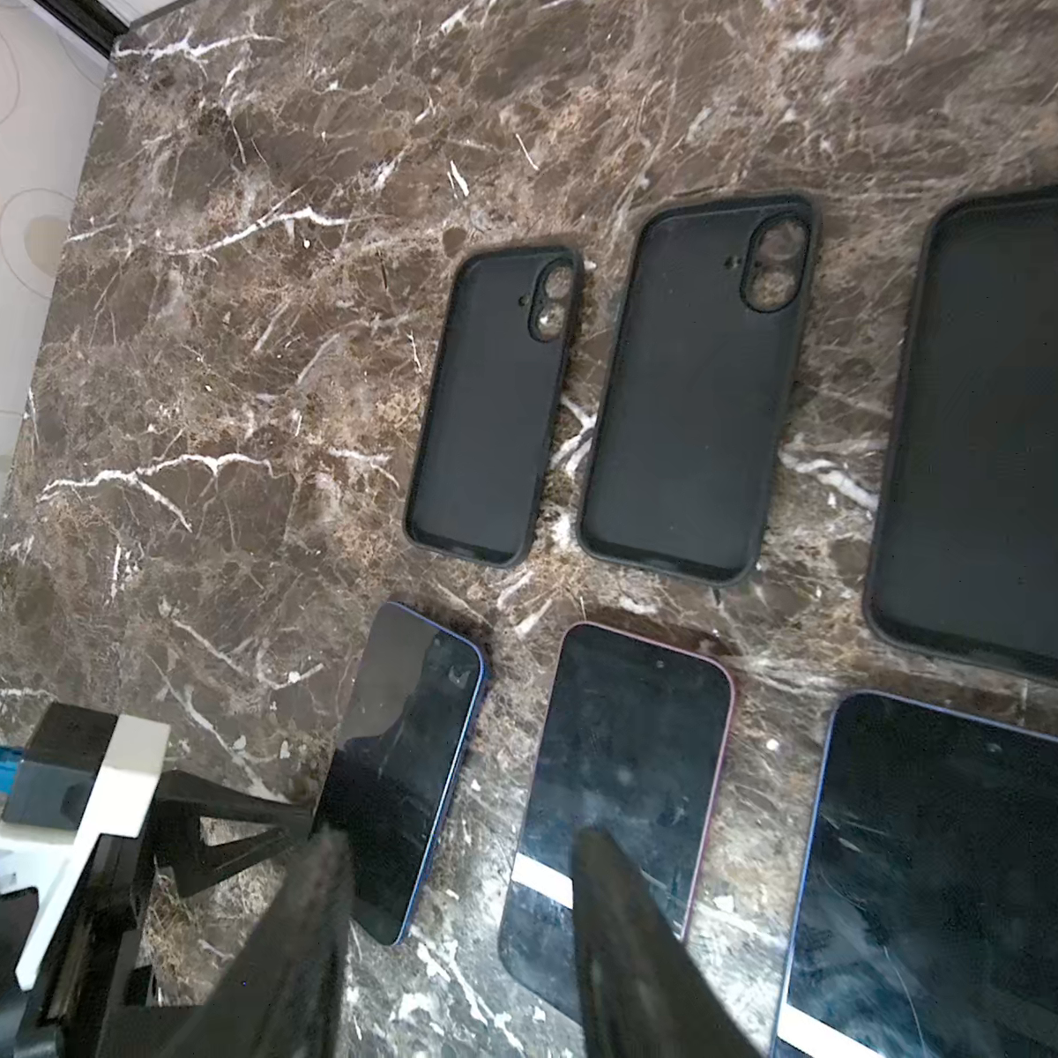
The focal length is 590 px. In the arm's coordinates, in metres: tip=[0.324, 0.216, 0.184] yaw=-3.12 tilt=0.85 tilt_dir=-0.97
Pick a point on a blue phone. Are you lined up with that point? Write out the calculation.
Blue phone: pixel (417, 692)
Spot straight below the gripper: (677, 741)
Offset right in the image ~ -0.124 m
Offset up in the image ~ 0.015 m
Image right, in the arm's axes = (cos(yaw), sin(yaw)) = (cos(-3.12), sin(-3.12)) = (-1.000, -0.022)
Image up, in the arm's axes = (-sin(yaw), cos(yaw)) = (0.022, -1.000)
Move = offset right * image right + offset up * image up = -0.124 * (-1.000, -0.022) + 0.015 * (0.022, -1.000) = (0.124, -0.012) m
New position = tip + move = (0.324, 0.216) + (0.124, -0.012) = (0.448, 0.204) m
Length of the move = sqrt(0.124**2 + (-0.012)**2) = 0.125 m
Lined up (within 0.02 m)? 0.125 >= 0.02, so no
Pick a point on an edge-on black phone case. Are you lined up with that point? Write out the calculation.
Edge-on black phone case: pixel (481, 460)
Spot straight below the gripper: (677, 741)
Offset right in the image ~ -0.087 m
Offset up in the image ~ 0.123 m
Image right, in the arm's axes = (cos(yaw), sin(yaw)) = (cos(-3.12), sin(-3.12)) = (-1.000, -0.022)
Image up, in the arm's axes = (-sin(yaw), cos(yaw)) = (0.022, -1.000)
Move = offset right * image right + offset up * image up = -0.087 * (-1.000, -0.022) + 0.123 * (0.022, -1.000) = (0.090, -0.121) m
New position = tip + move = (0.324, 0.216) + (0.090, -0.121) = (0.414, 0.095) m
Length of the move = sqrt(0.090**2 + (-0.121)**2) = 0.151 m
Lined up (within 0.02 m)? 0.151 >= 0.02, so no
